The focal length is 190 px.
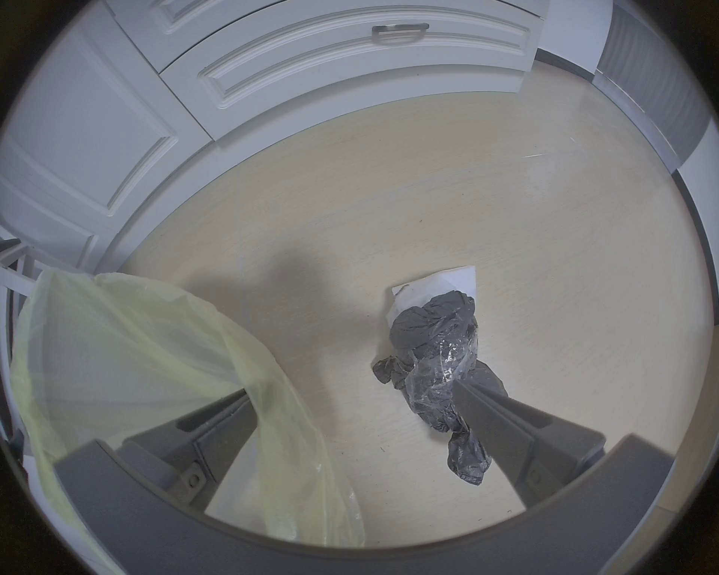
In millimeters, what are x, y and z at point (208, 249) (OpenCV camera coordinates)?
(-281, -71, 302)

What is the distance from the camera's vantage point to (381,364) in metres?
0.207

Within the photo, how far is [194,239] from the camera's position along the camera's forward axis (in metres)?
0.316

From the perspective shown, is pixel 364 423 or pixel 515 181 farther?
pixel 515 181

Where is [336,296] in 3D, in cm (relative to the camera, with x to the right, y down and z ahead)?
(-2.8, 1.0, 24.1)

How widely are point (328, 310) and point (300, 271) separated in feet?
0.221

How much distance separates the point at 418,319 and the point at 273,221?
0.266 metres

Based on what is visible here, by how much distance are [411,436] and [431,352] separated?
12.5 centimetres

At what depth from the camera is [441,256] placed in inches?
9.00

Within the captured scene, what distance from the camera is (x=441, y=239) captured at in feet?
0.767

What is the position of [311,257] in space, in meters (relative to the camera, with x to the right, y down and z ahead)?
(-0.066, -0.042, 0.261)

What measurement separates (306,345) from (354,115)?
0.455 metres

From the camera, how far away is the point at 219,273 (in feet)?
0.938

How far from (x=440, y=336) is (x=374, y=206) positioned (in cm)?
19.7

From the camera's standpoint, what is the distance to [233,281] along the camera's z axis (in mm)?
277

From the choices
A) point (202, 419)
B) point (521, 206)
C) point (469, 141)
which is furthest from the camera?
point (469, 141)

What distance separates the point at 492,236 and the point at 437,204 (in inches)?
3.41

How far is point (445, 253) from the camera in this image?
229 millimetres

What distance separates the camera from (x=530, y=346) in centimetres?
18.3

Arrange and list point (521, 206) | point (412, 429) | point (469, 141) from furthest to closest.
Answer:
point (469, 141) > point (521, 206) > point (412, 429)

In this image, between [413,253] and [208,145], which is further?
[208,145]

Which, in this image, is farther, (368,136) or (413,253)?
(368,136)

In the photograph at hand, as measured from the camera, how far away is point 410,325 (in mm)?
159
